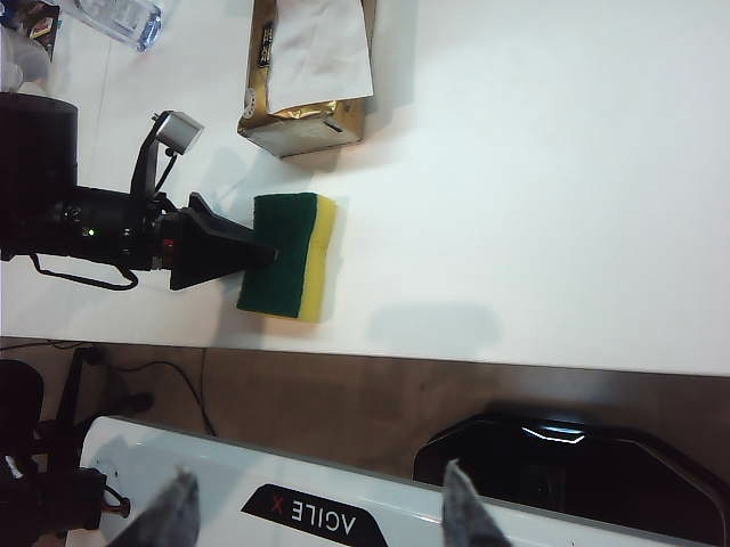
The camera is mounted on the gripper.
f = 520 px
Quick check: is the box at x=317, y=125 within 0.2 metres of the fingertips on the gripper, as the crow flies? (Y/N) N
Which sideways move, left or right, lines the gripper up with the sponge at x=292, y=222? left
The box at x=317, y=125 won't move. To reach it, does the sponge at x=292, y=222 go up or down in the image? up
